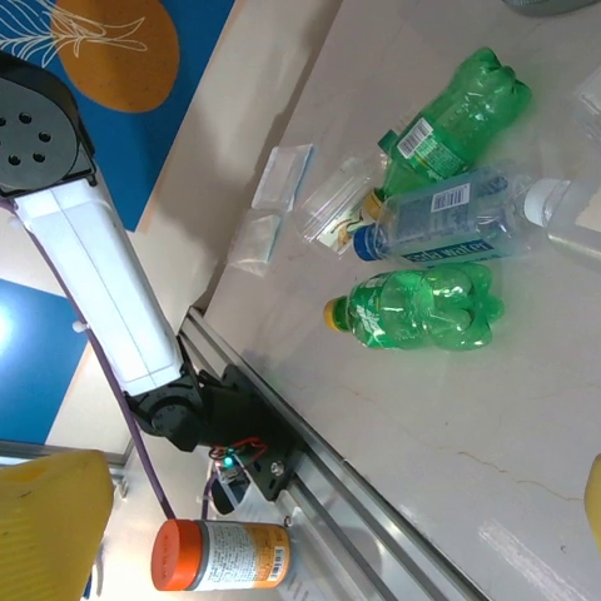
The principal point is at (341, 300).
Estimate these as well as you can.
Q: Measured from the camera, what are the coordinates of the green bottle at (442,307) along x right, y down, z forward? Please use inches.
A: 2.7, 0.2, 13.0
